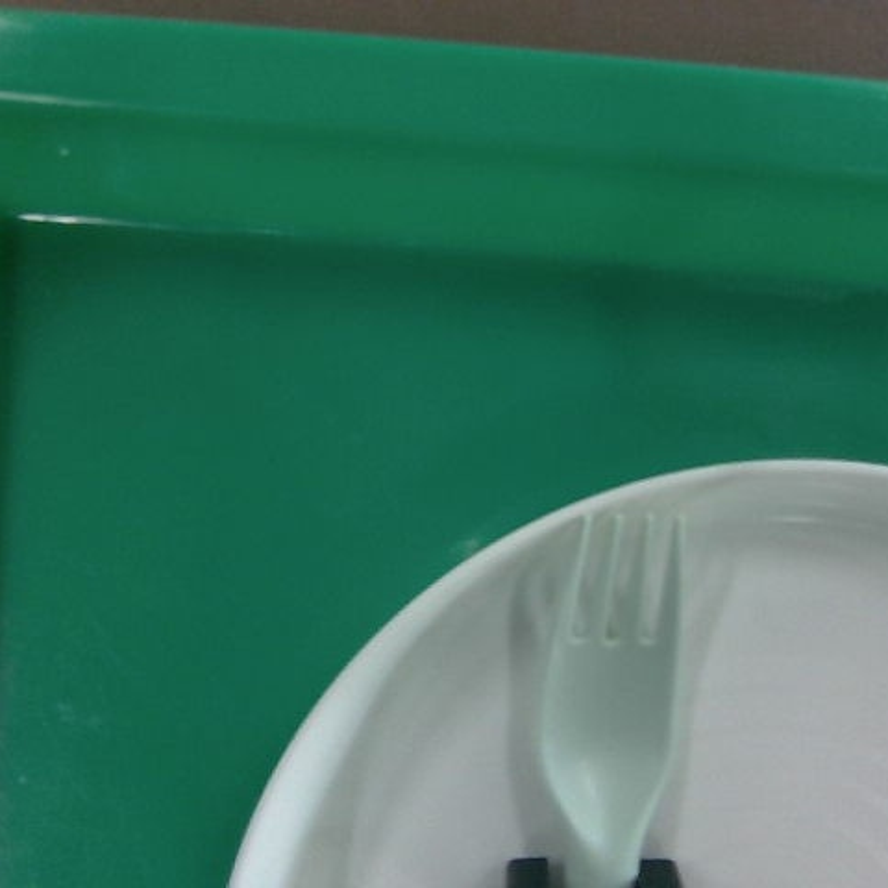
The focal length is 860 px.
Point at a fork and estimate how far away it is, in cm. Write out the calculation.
Location: (607, 720)
Endpoints: (544, 696), (673, 706)
Size in pixels = sqrt((673 - 544)^2 + (706 - 696)^2) = 129 px
Physical size: about 2.3 cm
Depth = focal length * physical size / size in pixels = 860 * 2.3 / 129 = 15.3 cm
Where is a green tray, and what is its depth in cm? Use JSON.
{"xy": [311, 309], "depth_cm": 15.4}
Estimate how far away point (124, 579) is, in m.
0.16
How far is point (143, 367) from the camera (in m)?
0.15
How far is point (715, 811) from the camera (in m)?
0.15
